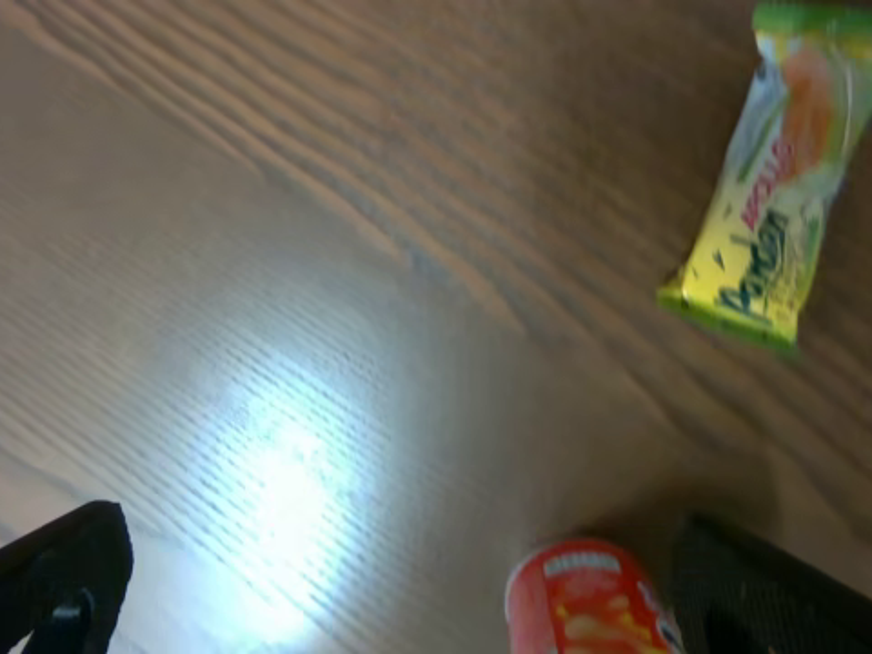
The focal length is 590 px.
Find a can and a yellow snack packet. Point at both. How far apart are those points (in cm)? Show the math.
Can: at (582, 609), depth ≈ 21.7 cm
Yellow snack packet: at (836, 51), depth ≈ 20.6 cm
Gap in the image plane ≈ 22.0 cm
Depth gap = 21.7 - 20.6 = 1.1 cm
Straight-line distance = √(gap in the image plane² + depth gap²) = √(22.0² + 1.1²) = 22.0 cm
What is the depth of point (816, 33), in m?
0.21
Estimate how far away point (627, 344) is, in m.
0.25
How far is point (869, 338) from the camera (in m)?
0.24
